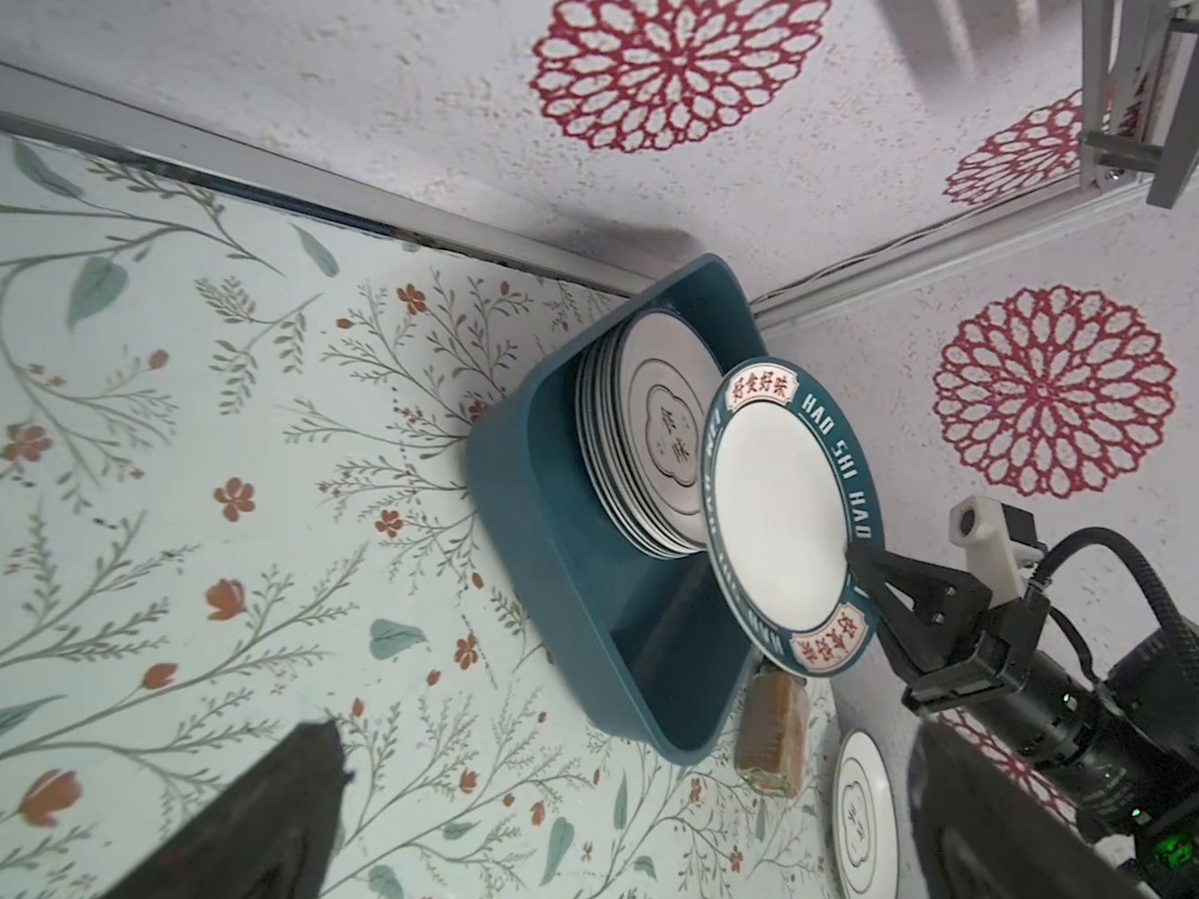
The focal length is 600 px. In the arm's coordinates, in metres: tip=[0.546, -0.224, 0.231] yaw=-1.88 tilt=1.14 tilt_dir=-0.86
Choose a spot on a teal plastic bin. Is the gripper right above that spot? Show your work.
Teal plastic bin: pixel (653, 653)
Going straight down, the gripper lands at: (158, 728)
Gap right in the image ≈ 0.300 m
Gap up in the image ≈ 0.037 m
Image right, in the arm's axes = (cos(yaw), sin(yaw)) = (cos(-1.88), sin(-1.88)) = (-0.304, -0.953)
Image up, in the arm's axes = (-sin(yaw), cos(yaw)) = (0.953, -0.304)
Move = gap right × image right + gap up × image up = 0.300 × (-0.304, -0.953) + 0.037 × (0.953, -0.304) = (-0.056, -0.297) m
Target = tip + move = (0.546, -0.224) + (-0.056, -0.297) = (0.490, -0.521) m
Length of the move = √((-0.056)² + (-0.297)²) = 0.302 m
Lined up (within 0.02 m)? 0.302 ≥ 0.02, so no
